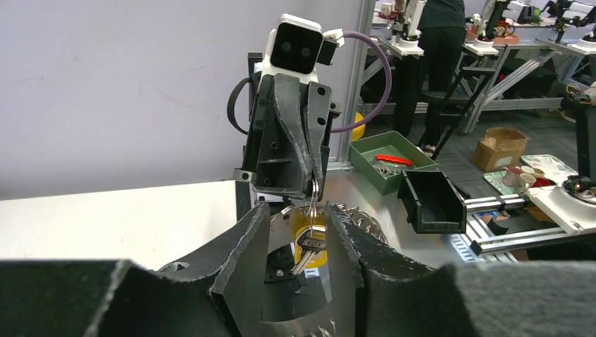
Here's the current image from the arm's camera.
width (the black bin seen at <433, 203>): 14.0 cm.
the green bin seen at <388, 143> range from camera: 102.4 cm.
